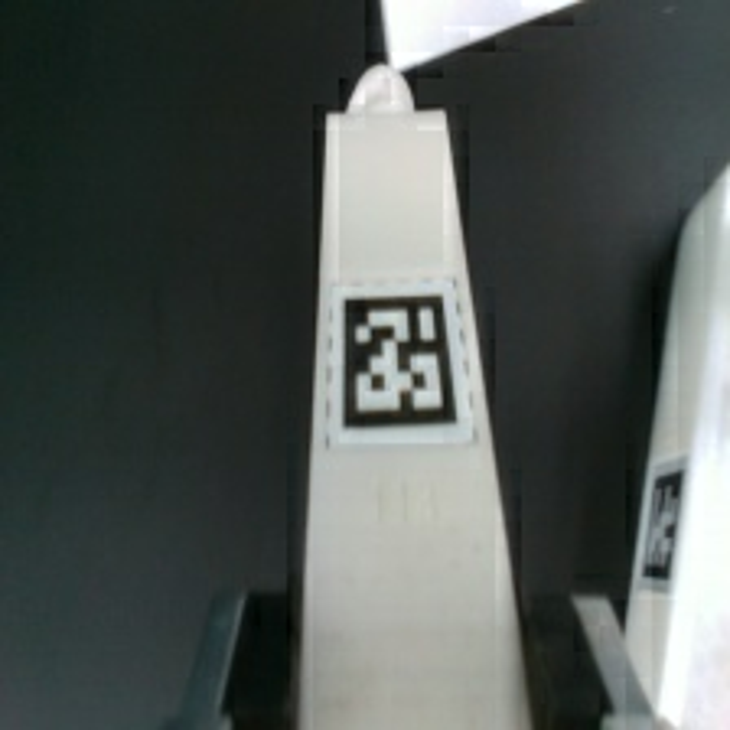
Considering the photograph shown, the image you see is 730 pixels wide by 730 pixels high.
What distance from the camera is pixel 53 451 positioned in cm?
20.7

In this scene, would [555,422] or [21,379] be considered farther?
[21,379]

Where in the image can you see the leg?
(399, 360)

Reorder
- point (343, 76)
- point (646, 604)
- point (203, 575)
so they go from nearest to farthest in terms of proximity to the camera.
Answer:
point (646, 604) < point (203, 575) < point (343, 76)

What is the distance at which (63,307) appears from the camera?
8.45 inches

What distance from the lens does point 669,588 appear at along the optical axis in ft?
0.55

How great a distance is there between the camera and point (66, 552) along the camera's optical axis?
0.661ft

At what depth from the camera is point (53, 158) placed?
224mm

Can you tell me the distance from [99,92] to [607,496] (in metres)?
0.23

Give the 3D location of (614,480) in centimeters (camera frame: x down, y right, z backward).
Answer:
(2.5, 8.8, -18.6)

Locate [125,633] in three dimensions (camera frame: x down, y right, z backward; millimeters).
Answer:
(58, -93, -196)

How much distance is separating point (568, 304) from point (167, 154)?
16.7 cm

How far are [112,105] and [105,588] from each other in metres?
0.12

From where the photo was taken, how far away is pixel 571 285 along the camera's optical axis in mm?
197

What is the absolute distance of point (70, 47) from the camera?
23.0cm

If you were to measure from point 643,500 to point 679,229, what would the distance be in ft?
0.20

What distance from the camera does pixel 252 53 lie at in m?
0.22
